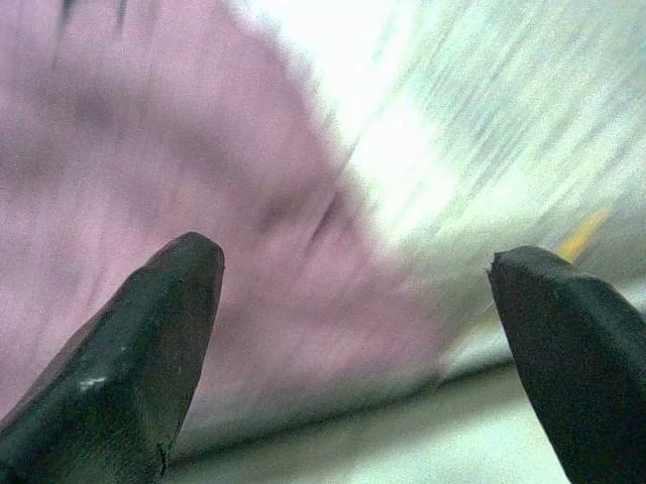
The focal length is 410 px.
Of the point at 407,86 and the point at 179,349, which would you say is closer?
the point at 179,349

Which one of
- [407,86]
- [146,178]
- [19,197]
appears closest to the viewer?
[19,197]

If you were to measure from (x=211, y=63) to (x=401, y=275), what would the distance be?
12.6cm

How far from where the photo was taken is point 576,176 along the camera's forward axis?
0.22 m

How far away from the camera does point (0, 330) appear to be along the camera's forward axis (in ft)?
0.46

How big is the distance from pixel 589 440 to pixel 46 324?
16.5 centimetres

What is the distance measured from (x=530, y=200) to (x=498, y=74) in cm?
8.9

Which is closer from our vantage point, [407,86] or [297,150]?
[297,150]

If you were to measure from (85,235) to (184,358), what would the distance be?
0.10 metres

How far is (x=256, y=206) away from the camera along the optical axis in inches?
7.23

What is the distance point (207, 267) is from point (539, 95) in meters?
0.23

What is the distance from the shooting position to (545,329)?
7.8cm

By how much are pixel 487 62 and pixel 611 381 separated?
23.7cm

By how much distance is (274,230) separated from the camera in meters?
0.18

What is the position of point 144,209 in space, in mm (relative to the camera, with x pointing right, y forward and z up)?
(-72, 162, 12)

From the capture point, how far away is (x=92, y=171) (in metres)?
0.14

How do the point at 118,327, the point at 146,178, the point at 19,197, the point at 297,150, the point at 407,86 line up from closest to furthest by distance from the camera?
the point at 118,327
the point at 19,197
the point at 146,178
the point at 297,150
the point at 407,86

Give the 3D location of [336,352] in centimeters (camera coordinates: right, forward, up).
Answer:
(0.6, 20.8, -5.7)

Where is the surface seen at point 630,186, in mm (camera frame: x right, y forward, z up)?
(162, 220, 28)

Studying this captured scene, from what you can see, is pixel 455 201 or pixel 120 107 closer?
pixel 120 107

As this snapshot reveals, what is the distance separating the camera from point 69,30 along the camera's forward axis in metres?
0.14

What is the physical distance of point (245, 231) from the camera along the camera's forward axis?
0.586 feet

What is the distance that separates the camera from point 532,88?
0.803ft
